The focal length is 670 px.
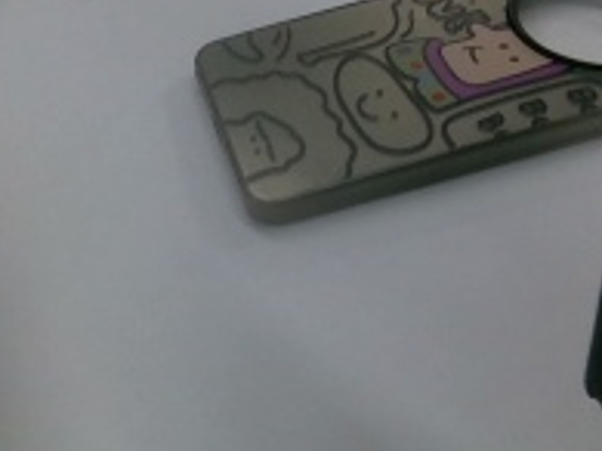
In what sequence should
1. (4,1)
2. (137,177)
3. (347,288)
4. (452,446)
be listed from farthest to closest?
(4,1) → (137,177) → (347,288) → (452,446)

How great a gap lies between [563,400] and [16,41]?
0.733 ft

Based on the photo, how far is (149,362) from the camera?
0.547 feet

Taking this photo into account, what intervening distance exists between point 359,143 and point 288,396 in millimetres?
76

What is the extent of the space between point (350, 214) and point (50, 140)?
103 millimetres

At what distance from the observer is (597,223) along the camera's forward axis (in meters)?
0.191

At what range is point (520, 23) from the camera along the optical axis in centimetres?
24.4

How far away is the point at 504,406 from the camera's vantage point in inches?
6.28

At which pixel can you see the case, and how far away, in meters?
(473, 75), 0.211 meters

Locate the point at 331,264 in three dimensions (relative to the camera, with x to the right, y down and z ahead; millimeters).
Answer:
(8, 11, 185)

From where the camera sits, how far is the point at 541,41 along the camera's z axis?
23.9cm

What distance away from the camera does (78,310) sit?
0.579ft

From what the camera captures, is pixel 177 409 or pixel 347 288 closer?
pixel 177 409

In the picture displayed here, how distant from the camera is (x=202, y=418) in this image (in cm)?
15.8

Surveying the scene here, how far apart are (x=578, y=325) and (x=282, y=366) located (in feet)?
0.238

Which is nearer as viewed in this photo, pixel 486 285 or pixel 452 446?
pixel 452 446

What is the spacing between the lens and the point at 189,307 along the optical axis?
0.580 feet

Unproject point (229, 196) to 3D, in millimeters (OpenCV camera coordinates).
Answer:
(-22, -9, 200)
